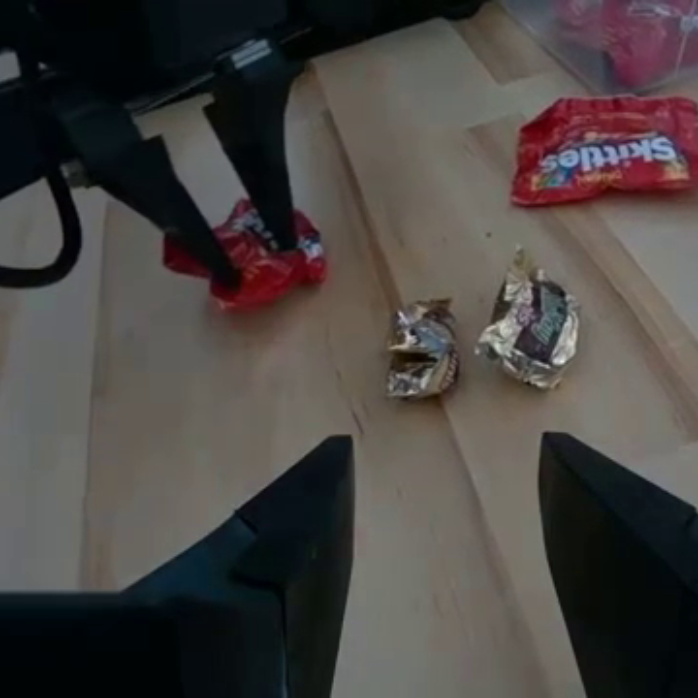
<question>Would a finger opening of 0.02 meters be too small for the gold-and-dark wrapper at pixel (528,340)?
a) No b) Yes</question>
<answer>b</answer>
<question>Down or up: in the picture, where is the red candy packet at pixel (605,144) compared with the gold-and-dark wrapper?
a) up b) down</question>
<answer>a</answer>
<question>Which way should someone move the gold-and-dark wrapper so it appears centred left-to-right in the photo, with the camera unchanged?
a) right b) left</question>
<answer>b</answer>
